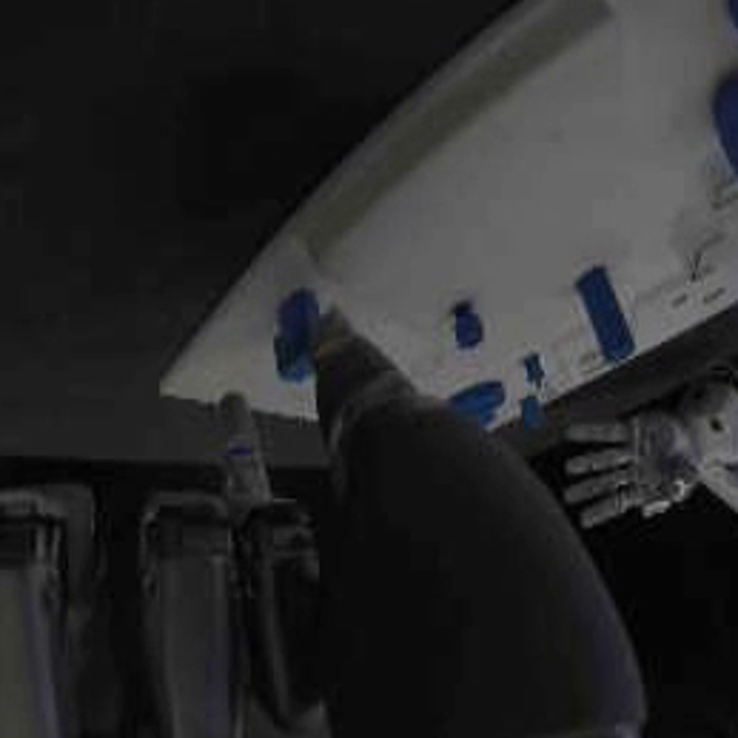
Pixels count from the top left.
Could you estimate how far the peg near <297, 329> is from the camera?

The peg near <297, 329> is at a depth of 148 mm.

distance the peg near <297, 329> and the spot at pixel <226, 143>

From the peg near <297, 329> to the spot at pixel <226, 143> it is 63 mm.

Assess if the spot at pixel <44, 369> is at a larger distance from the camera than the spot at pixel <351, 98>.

Yep

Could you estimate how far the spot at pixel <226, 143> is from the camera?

The scene depth at the spot at pixel <226, 143> is 104 mm.

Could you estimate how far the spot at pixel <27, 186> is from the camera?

Along the camera's viewing axis, the spot at pixel <27, 186> is 84 mm out.

